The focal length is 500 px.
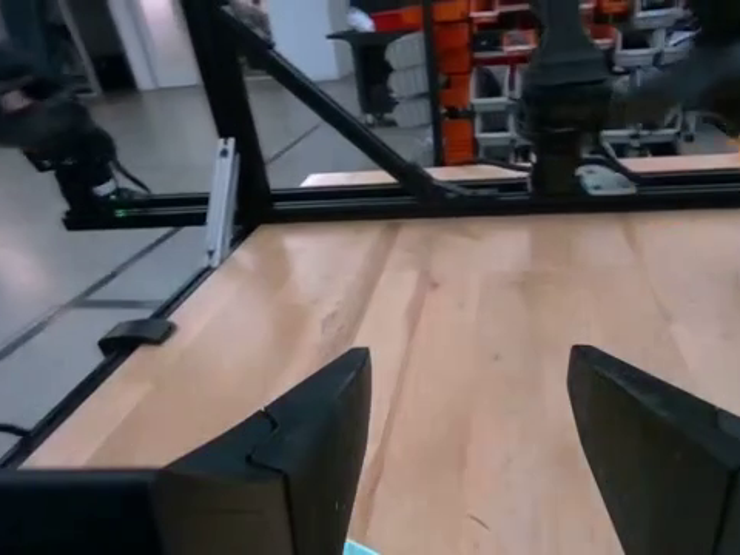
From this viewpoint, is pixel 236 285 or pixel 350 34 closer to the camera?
pixel 236 285

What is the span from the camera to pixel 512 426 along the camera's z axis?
0.954 feet

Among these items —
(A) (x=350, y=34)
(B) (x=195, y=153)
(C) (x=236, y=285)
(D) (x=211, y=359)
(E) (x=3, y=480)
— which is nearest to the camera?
(E) (x=3, y=480)

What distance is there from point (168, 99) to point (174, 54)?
548mm

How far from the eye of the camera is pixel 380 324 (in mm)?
406

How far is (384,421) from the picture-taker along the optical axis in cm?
31.2

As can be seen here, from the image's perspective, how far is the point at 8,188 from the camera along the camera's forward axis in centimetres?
420.3

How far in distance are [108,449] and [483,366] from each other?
24.9 centimetres

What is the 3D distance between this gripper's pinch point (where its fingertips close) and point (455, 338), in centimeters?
27.1

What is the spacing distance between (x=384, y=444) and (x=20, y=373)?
2053mm

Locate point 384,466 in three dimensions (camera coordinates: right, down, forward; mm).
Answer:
(9, 107, 282)

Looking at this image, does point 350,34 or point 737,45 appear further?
point 350,34

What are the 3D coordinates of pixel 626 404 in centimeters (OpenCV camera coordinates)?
(4.1, 2.0, 7.6)

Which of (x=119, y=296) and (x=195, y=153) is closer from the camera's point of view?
(x=119, y=296)

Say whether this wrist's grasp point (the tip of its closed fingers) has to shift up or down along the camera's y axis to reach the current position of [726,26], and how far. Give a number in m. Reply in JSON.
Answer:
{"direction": "up", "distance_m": 0.169}

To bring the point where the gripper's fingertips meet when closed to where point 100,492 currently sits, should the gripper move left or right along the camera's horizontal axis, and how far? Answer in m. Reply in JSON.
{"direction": "left", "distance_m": 0.040}

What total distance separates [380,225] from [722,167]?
420 millimetres

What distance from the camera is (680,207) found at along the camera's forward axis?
50.4 centimetres

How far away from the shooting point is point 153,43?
19.059ft

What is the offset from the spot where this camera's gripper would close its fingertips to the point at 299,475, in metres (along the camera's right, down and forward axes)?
(-0.030, 0.005, -0.044)

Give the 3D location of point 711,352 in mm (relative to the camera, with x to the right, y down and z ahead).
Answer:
(231, 51, 314)

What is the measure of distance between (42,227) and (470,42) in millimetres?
2807

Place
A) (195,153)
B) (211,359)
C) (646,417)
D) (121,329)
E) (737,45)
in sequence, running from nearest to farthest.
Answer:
(646,417)
(737,45)
(211,359)
(121,329)
(195,153)

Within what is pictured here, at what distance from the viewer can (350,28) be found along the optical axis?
366.7 centimetres

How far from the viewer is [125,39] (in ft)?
18.851

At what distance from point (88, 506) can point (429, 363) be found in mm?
326

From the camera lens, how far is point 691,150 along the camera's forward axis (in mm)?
2921
